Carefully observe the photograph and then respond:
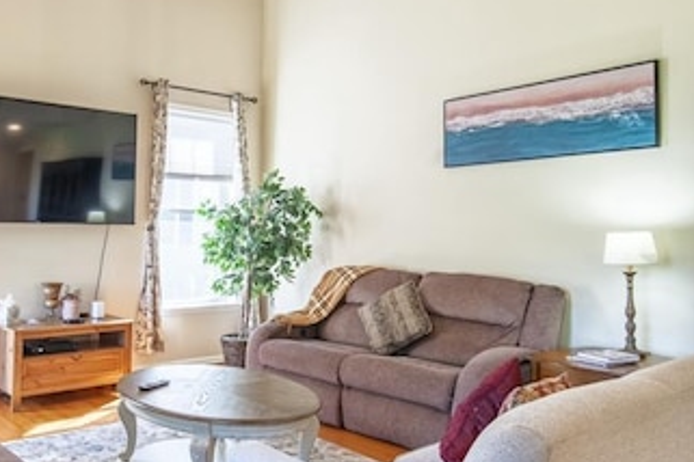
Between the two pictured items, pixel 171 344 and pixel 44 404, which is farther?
pixel 171 344

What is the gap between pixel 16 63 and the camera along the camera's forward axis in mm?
4605

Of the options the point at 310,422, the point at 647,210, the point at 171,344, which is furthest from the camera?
the point at 171,344

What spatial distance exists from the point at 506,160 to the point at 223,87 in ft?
9.07

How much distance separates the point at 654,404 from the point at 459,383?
85.4 inches

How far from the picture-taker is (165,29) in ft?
18.1

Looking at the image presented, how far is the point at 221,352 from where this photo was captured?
19.7 ft

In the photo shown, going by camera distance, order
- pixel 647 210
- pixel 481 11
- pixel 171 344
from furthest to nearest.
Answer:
pixel 171 344, pixel 481 11, pixel 647 210

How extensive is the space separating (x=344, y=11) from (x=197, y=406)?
13.0ft

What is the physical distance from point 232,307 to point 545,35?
3.50 meters

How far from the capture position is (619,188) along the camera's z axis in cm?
411

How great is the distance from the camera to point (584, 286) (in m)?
4.25

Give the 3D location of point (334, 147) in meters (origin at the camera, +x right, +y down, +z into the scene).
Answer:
(-0.14, -0.72, 5.69)

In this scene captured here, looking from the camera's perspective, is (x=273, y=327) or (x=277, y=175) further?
(x=277, y=175)

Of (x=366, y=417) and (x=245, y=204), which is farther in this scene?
(x=245, y=204)

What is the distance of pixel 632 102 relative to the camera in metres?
4.03

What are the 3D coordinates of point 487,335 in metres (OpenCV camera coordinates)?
(0.87, 0.68, 4.33)

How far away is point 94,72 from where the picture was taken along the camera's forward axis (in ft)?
16.6

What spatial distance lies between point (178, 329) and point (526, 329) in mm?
3028

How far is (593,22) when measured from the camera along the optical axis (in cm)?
421

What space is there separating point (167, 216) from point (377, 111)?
2.07m

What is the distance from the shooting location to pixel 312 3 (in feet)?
19.2

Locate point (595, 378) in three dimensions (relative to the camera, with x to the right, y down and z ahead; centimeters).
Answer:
(118, 72, 334)
